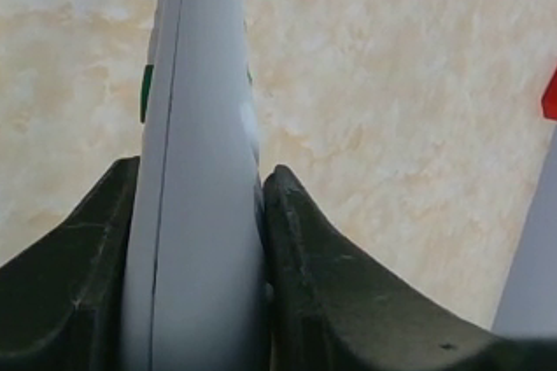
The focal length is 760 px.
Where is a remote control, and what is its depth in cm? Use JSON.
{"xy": [204, 34], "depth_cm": 14.7}
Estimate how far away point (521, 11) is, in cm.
70.9
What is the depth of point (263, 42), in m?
0.430
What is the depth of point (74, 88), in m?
0.337
